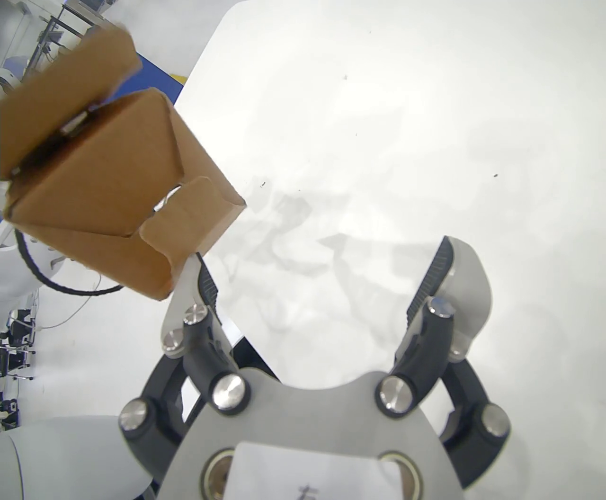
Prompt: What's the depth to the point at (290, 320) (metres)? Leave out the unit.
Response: 0.301

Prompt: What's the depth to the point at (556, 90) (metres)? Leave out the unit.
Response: 0.208

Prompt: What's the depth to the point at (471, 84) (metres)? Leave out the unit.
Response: 0.249

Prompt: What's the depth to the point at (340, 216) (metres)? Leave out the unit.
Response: 0.296

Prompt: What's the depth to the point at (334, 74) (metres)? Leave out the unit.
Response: 0.350

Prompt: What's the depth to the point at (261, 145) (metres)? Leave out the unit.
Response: 0.401

